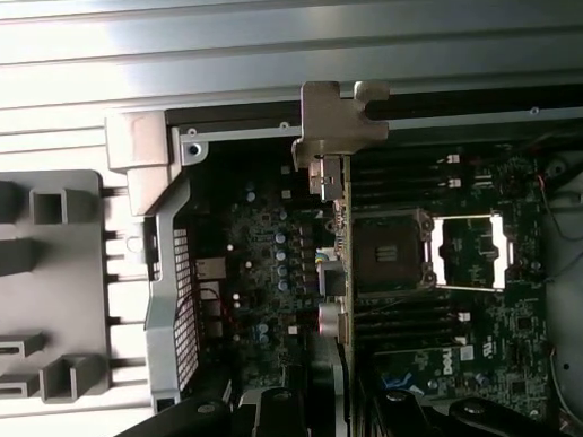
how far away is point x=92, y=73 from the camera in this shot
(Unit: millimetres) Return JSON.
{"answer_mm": 412}
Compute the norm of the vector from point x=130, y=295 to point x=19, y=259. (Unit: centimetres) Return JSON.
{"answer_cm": 9.7}
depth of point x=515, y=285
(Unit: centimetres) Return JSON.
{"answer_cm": 39.0}
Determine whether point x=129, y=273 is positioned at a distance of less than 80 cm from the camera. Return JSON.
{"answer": true}
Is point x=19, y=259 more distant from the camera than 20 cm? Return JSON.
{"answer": true}
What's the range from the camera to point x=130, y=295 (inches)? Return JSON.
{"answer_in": 16.2}
